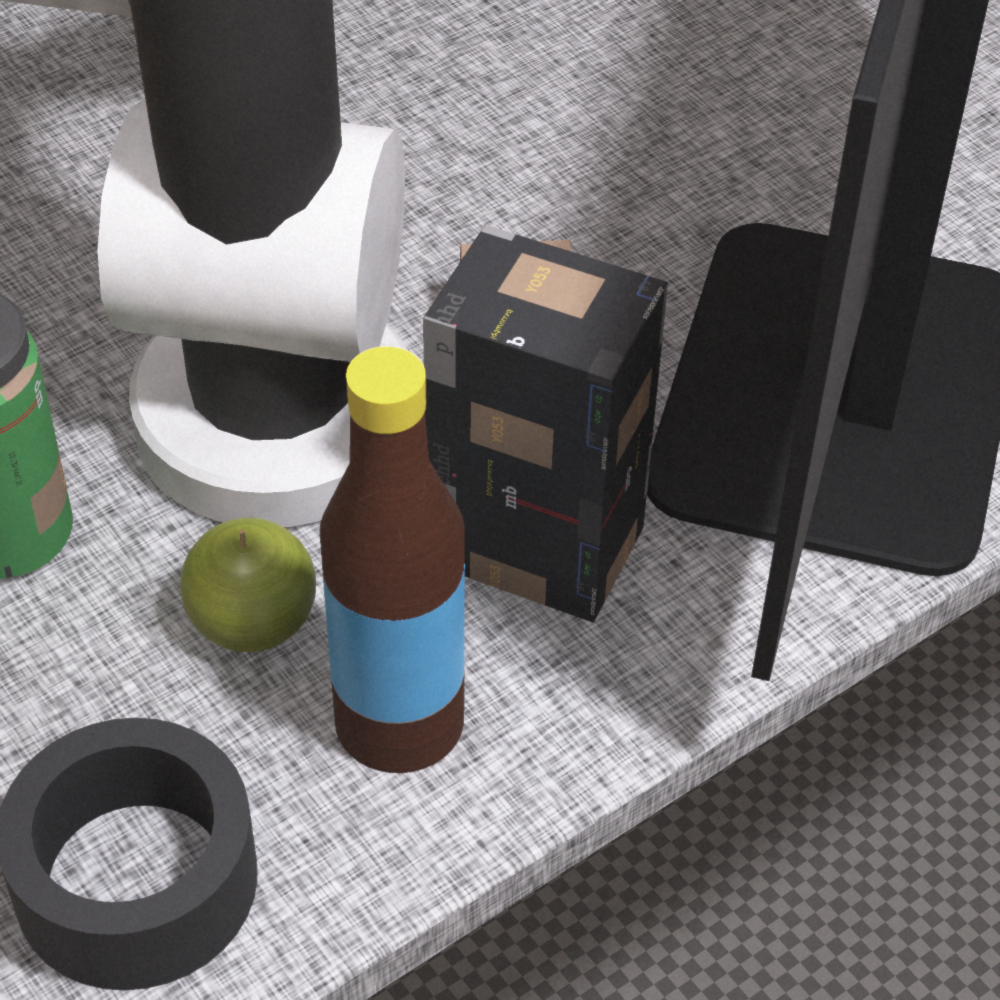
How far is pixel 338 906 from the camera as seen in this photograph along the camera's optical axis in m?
0.934

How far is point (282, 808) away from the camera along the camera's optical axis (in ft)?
3.167

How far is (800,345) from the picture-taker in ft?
3.748

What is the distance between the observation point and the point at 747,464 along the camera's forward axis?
1.088m

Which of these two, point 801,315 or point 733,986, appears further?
point 733,986

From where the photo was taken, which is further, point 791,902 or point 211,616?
point 791,902

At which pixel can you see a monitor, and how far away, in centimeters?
[886, 424], 110.1 centimeters

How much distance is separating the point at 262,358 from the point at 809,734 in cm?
97.8

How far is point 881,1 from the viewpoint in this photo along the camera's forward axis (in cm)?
70.6

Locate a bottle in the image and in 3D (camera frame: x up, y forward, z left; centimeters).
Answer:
[393, 577], at (-3.1, 87.0, 4.3)

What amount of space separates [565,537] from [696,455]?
0.125m

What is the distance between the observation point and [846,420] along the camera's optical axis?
3.632 feet

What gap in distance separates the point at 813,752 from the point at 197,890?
1.059 metres

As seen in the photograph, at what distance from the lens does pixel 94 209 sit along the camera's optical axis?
121.8 centimetres

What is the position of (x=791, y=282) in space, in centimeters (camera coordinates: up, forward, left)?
(11.8, 117.3, -15.9)

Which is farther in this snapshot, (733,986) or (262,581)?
(733,986)

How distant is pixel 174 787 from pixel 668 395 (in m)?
0.340

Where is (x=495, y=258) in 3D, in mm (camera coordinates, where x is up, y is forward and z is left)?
(106, 950, 2)

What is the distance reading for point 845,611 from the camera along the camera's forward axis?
1041 mm
